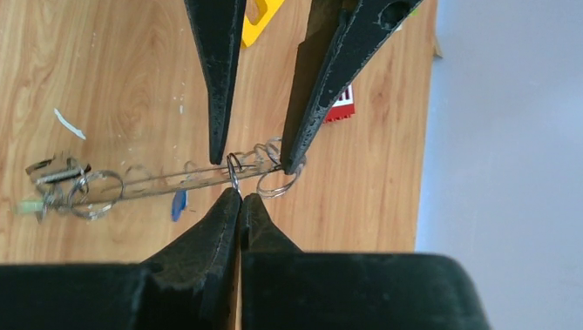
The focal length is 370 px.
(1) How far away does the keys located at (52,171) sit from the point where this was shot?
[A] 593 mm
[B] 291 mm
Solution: B
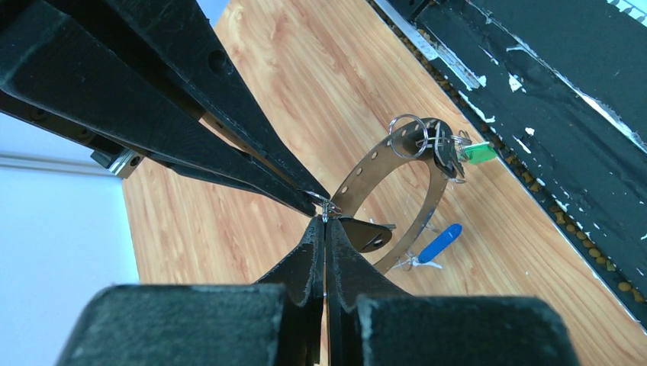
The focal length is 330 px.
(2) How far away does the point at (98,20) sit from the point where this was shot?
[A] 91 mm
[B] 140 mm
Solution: A
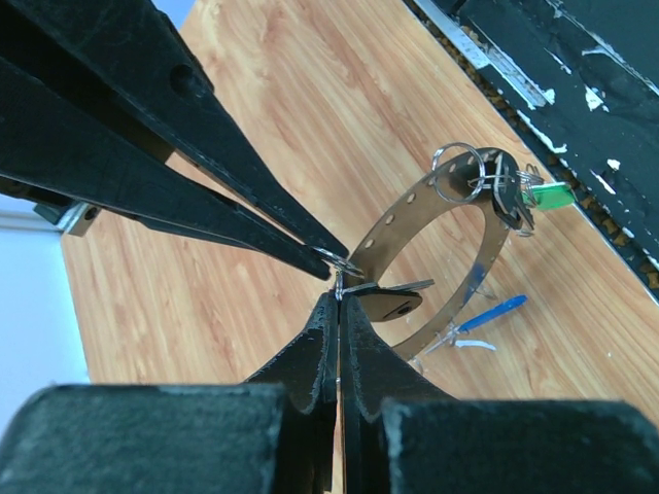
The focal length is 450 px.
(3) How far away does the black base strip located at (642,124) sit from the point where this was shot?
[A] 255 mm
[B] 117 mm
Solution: A
